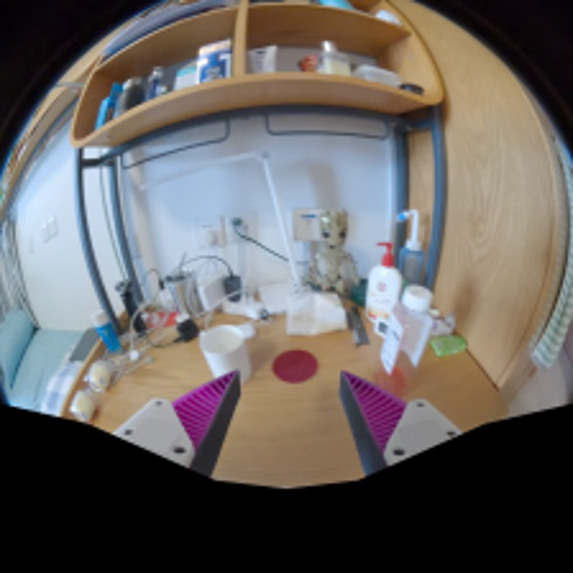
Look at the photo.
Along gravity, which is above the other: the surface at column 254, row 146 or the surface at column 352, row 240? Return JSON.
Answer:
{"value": "surface at column 254, row 146"}
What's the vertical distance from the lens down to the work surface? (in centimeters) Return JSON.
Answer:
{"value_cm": 32.5}
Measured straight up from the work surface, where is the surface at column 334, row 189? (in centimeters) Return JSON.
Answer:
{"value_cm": 28.4}
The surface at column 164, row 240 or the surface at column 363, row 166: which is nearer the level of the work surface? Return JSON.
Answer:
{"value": "surface at column 164, row 240"}
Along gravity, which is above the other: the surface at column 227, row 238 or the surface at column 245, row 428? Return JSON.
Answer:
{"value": "surface at column 227, row 238"}
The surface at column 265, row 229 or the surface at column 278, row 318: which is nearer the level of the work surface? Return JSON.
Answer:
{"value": "surface at column 278, row 318"}
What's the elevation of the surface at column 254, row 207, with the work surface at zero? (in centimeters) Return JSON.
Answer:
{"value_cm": 24.9}
